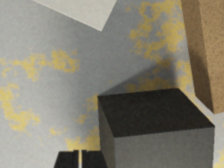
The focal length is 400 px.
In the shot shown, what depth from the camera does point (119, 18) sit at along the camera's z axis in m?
0.37

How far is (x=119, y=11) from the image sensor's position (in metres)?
0.37

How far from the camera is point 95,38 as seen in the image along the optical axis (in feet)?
1.23

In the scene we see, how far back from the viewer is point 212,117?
42.7 centimetres

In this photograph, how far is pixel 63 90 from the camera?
1.268 feet

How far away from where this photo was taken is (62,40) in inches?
14.53

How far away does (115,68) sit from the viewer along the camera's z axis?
1.274 ft
